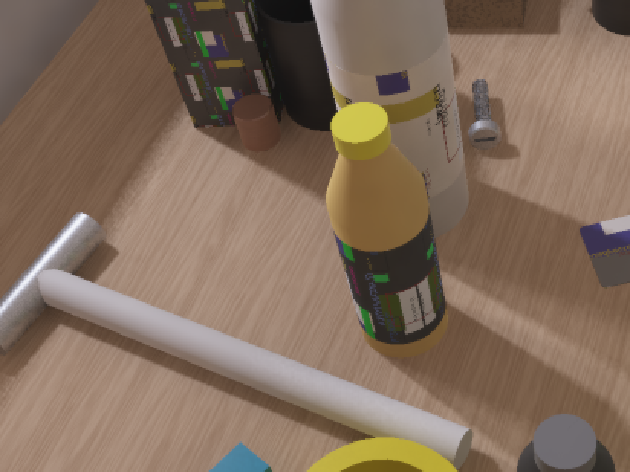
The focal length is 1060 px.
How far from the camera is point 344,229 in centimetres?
58.5

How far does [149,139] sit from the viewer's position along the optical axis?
0.849 meters

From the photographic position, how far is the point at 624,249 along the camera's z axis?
685 millimetres

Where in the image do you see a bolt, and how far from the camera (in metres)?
[483,124], 0.755 metres

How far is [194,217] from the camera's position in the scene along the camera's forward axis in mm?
783

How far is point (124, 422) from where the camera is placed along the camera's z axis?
26.65 inches

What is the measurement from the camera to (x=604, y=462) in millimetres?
506
